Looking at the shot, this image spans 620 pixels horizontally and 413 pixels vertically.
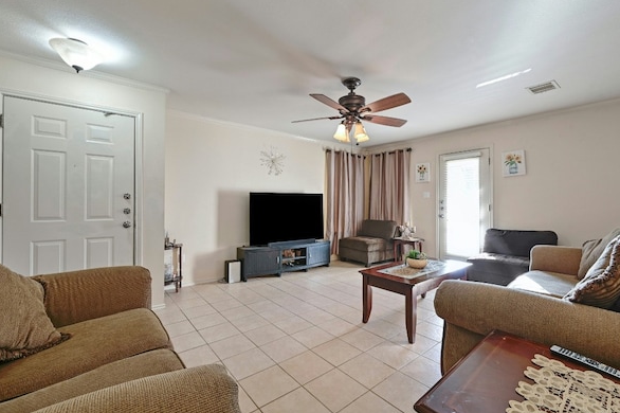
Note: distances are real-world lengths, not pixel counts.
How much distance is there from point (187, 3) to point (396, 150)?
452 centimetres

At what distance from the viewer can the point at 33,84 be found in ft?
8.16

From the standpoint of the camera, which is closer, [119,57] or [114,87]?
[119,57]

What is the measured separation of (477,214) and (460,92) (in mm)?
2247

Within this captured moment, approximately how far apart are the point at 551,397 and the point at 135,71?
3.52m

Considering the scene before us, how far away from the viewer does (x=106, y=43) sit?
2206mm

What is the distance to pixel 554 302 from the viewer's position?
1.23 m

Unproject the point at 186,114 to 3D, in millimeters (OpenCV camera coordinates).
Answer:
(-1698, -1271, 3885)

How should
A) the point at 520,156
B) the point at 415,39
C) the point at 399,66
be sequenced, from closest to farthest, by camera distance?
1. the point at 415,39
2. the point at 399,66
3. the point at 520,156

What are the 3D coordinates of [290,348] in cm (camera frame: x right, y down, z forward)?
(-15, 113, 226)

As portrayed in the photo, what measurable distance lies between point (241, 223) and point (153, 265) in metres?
1.59

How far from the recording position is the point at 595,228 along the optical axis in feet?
11.3

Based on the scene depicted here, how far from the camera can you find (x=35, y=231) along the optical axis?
252cm

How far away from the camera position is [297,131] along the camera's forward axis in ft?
15.7

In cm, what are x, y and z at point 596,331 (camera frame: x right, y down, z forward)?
(110, 48, 106)

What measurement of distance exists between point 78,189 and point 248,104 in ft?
6.45

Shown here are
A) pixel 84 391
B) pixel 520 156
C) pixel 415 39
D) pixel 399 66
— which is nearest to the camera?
pixel 84 391

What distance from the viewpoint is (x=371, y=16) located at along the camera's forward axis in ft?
5.99

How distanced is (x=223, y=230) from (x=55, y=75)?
254 centimetres

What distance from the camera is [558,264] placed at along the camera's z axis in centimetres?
279

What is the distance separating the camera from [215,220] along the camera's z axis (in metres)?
4.24

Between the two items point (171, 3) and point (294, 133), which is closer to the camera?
point (171, 3)

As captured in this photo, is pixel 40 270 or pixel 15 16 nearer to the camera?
pixel 15 16
